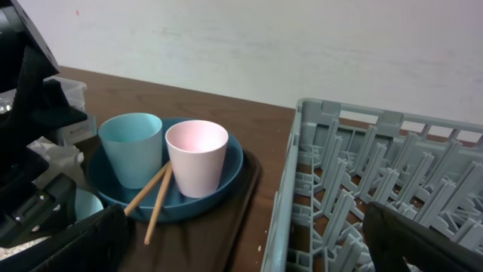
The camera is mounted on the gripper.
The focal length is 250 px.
Prompt: Along the approach direction, how far is the pink cup seen at (197,137) past the fingertips? (Unit: inches)
Response: About 8.8 inches

Prompt: What's the spacing between the jaw tips and the light-blue cup seen at (131,131)? (Unit: inches)
Response: About 11.1 inches

Prompt: The pink cup seen at (197,137) is to the right of the end effector, true? True or false?
Response: False

